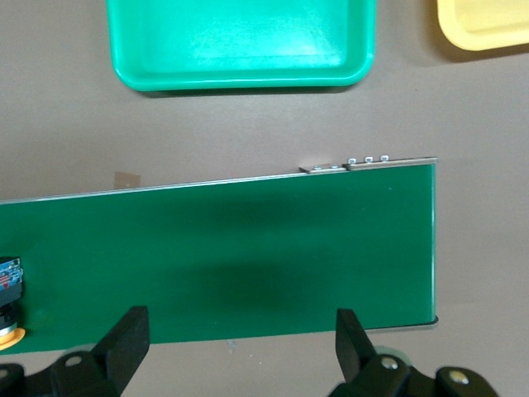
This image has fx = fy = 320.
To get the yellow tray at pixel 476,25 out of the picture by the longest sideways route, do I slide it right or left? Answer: Left
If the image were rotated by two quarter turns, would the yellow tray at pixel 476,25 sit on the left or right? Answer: Left
